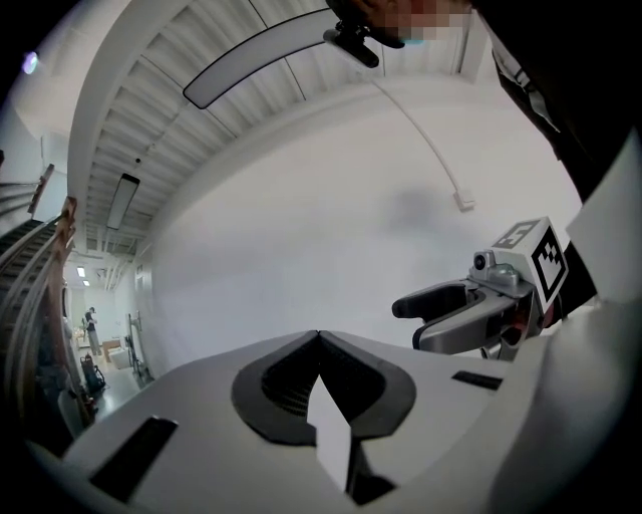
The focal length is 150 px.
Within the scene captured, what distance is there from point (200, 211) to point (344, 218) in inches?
49.51

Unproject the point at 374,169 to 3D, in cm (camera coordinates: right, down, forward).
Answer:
(28.0, -44.5, 68.4)

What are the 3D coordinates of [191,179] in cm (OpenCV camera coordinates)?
(-145.2, -87.7, 130.0)

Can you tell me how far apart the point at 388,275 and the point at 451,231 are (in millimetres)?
356

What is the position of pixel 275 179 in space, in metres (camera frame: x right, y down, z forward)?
(-0.276, -0.485, 0.869)

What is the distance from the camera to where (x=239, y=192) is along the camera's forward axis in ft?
3.150

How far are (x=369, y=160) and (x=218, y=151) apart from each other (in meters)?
1.487

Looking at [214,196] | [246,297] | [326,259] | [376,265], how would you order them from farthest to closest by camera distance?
[214,196], [246,297], [326,259], [376,265]

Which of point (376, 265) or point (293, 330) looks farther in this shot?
point (293, 330)

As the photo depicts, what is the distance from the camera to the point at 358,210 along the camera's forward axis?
2.250 feet

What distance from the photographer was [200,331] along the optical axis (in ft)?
3.077

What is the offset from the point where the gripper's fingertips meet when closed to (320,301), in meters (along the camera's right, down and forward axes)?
(-0.004, 0.155, 0.575)

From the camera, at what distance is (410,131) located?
642 millimetres

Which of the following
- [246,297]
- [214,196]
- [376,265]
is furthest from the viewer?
[214,196]

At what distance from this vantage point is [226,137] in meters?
1.066

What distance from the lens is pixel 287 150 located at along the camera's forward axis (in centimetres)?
88.0

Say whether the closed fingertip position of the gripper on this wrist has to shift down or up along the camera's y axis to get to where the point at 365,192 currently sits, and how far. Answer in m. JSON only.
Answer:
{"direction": "up", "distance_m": 0.365}

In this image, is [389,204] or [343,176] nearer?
[389,204]

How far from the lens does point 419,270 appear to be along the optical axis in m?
0.570

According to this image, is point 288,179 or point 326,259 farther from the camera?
point 288,179

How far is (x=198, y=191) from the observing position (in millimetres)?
1182

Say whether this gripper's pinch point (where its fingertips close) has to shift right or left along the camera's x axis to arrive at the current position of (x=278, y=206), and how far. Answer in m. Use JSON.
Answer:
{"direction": "left", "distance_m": 0.244}

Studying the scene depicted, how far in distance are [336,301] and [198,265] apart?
1.102 metres

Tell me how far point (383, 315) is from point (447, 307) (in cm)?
48.7

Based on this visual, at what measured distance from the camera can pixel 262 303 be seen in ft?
2.564

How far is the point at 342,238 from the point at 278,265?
358 millimetres

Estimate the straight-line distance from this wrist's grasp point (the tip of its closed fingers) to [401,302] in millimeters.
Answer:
120
